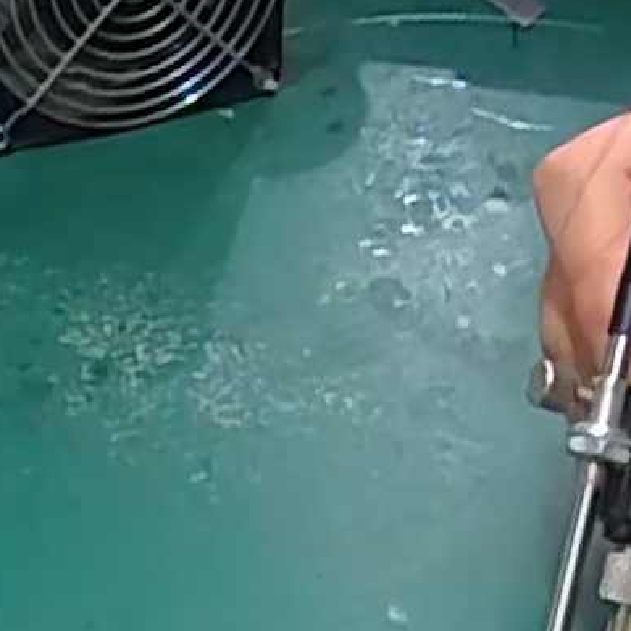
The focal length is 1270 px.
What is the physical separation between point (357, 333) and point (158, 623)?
11.5 centimetres

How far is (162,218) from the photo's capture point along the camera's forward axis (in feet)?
1.38

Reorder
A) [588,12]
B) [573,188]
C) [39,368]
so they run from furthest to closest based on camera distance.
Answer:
[588,12] > [39,368] > [573,188]

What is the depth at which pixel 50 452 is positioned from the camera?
33.9cm

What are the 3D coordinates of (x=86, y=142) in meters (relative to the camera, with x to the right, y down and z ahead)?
(-0.082, -0.062, 0.451)

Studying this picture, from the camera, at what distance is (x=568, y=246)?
231mm

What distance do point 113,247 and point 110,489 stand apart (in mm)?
101

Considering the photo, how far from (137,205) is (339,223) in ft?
0.22

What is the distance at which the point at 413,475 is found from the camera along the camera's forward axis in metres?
0.34

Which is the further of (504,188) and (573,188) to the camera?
(504,188)

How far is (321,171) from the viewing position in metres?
0.45

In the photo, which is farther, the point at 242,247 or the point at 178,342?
the point at 242,247

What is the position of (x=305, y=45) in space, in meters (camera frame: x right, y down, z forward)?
(-0.004, -0.109, 0.510)

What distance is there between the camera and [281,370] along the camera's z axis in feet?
1.20

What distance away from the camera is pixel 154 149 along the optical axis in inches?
17.73

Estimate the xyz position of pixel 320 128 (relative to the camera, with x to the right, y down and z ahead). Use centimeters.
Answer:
(0.2, -6.9, 47.0)

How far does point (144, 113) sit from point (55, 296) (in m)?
0.10

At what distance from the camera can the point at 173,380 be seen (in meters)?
0.36

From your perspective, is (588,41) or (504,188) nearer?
(504,188)

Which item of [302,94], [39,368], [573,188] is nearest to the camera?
[573,188]

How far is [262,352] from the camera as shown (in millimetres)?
373

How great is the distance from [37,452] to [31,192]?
12.0 cm

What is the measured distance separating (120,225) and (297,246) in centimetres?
5.9
